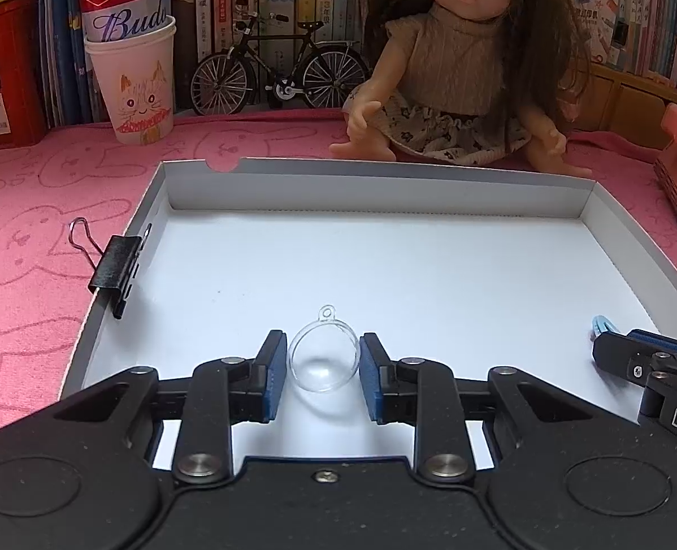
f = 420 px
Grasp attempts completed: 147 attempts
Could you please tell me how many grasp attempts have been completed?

A total of 147 grasp attempts have been completed.

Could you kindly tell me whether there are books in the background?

Yes, there are.

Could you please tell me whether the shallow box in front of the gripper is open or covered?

The shallow box is open at the top.

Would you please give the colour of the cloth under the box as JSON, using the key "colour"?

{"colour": "pink"}

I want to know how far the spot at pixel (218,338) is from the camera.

approximately 0.179m

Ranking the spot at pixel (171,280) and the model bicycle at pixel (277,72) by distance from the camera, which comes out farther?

the model bicycle at pixel (277,72)

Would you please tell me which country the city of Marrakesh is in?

Marrakesh is in Morocco.

